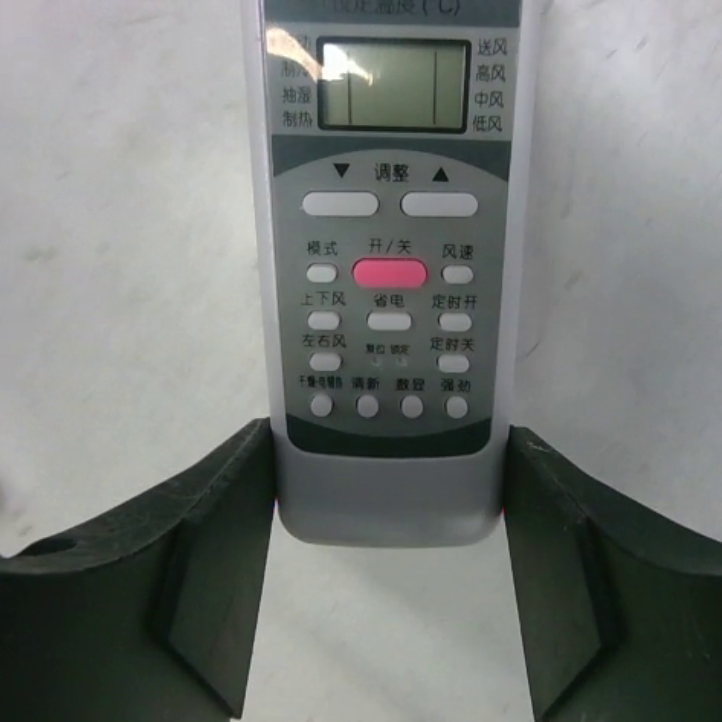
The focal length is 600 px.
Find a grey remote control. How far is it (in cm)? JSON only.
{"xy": [386, 229], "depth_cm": 11.6}
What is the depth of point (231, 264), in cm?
17.0
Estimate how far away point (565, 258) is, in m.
0.151
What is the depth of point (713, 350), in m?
0.151
